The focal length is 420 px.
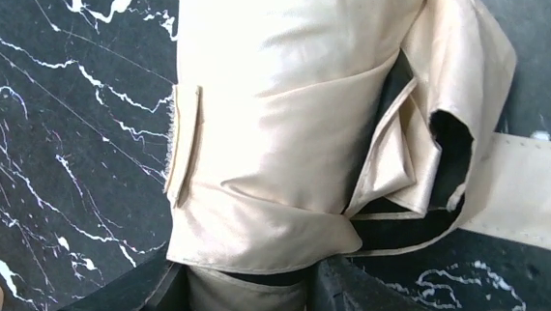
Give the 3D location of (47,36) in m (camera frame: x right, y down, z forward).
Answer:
(-0.115, -0.060, 0.211)

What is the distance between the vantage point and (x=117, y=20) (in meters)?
0.188

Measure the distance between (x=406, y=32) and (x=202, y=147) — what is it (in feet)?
0.191

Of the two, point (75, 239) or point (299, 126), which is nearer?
point (299, 126)

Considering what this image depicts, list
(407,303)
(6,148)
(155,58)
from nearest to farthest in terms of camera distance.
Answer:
1. (407,303)
2. (155,58)
3. (6,148)

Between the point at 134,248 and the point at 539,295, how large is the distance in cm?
16.4

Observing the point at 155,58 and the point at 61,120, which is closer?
the point at 155,58

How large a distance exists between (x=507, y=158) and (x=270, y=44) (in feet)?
0.255

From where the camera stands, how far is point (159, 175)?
184 millimetres

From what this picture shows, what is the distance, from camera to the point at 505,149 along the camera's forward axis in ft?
0.404

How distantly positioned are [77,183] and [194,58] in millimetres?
140

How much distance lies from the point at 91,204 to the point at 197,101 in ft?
0.437

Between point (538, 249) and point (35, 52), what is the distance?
0.237 meters

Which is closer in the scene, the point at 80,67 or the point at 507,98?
the point at 507,98

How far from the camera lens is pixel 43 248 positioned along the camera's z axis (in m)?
0.230

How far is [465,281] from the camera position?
13.1cm

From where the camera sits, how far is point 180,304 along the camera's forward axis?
0.094 m

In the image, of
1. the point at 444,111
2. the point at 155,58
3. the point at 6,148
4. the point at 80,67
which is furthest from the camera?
the point at 6,148

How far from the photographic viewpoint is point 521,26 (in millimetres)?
120

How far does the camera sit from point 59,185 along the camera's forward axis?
21.8 cm

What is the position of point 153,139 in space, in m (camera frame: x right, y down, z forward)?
(-0.054, -0.007, 0.185)

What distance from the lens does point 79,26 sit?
199 mm

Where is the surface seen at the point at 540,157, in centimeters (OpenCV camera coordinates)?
(7.4, 0.1, 11.9)
